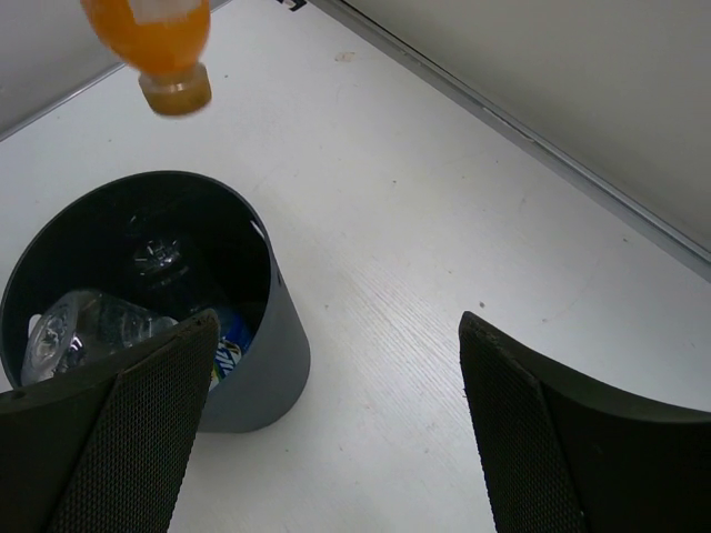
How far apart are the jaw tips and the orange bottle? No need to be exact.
19cm
